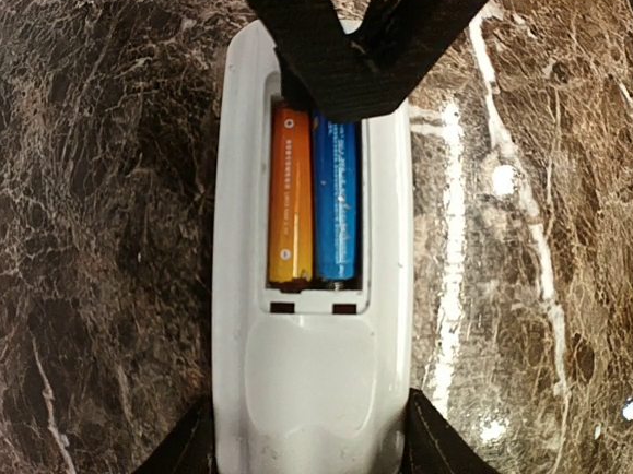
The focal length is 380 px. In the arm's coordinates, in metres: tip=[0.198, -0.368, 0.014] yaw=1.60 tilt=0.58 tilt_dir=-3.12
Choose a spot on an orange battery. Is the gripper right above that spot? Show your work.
Orange battery: at (290, 258)
Where the gripper would land: (310, 411)
Error right in the image ≈ -0.004 m
Error up in the image ≈ 0.042 m
Image right, in the arm's axes = (cos(yaw), sin(yaw)) = (cos(1.60), sin(1.60)) = (-0.029, 1.000)
Image up, in the arm's axes = (-sin(yaw), cos(yaw)) = (-1.000, -0.029)
Move = error right × image right + error up × image up = -0.004 × (-0.029, 1.000) + 0.042 × (-1.000, -0.029) = (-0.042, -0.005) m
Target = tip + move = (0.198, -0.368) + (-0.042, -0.005) = (0.156, -0.373) m
Distance to move = √((-0.042)² + (-0.005)²) = 0.042 m
Lined up (within 0.02 m)? 0.042 ≥ 0.02, so no
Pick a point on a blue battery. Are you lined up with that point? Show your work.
Blue battery: at (336, 170)
Where the gripper would land: (310, 411)
Error right in the image ≈ 0.007 m
Error up in the image ≈ 0.062 m
Image right, in the arm's axes = (cos(yaw), sin(yaw)) = (cos(1.60), sin(1.60)) = (-0.029, 1.000)
Image up, in the arm's axes = (-sin(yaw), cos(yaw)) = (-1.000, -0.029)
Move = error right × image right + error up × image up = 0.007 × (-0.029, 1.000) + 0.062 × (-1.000, -0.029) = (-0.062, 0.005) m
Target = tip + move = (0.198, -0.368) + (-0.062, 0.005) = (0.136, -0.363) m
Distance to move = √((-0.062)² + 0.005²) = 0.062 m
Lined up (within 0.02 m)? 0.062 ≥ 0.02, so no
